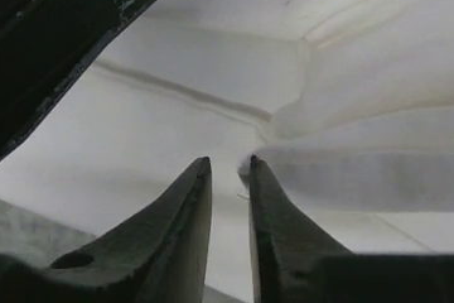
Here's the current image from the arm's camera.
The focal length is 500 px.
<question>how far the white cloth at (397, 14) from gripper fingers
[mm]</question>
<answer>79</answer>
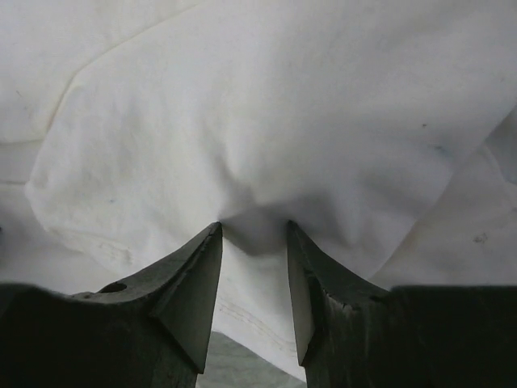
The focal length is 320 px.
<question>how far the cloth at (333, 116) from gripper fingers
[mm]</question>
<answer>65</answer>
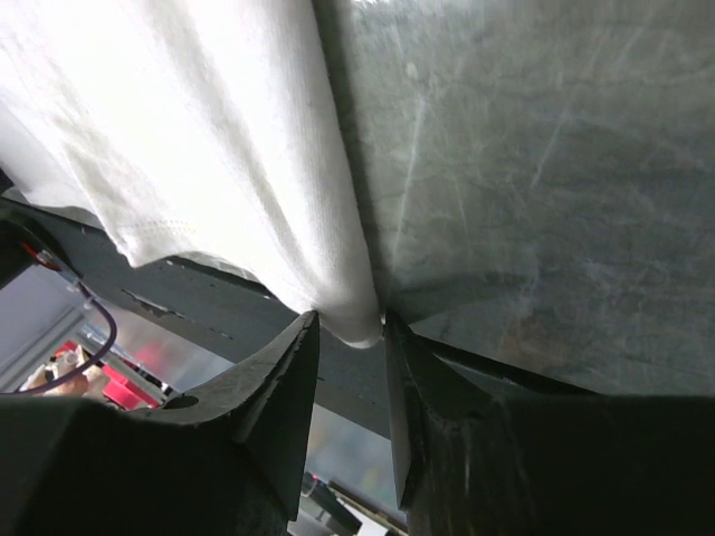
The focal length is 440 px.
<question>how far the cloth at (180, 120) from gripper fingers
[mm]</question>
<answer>80</answer>
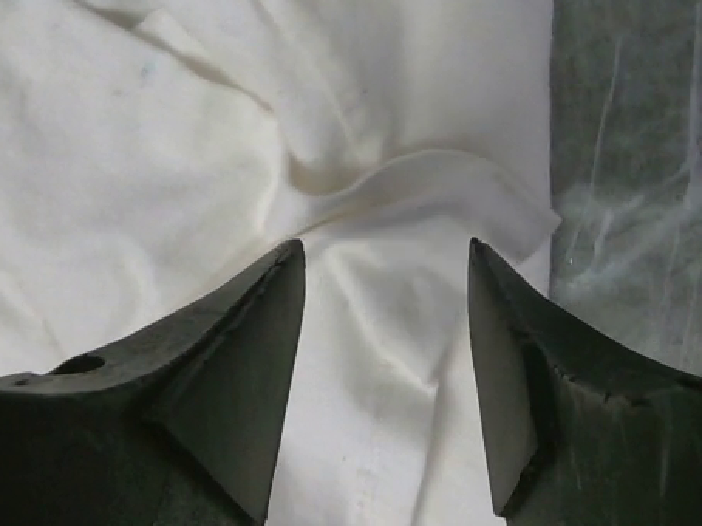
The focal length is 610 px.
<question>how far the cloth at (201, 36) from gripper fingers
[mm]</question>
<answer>68</answer>
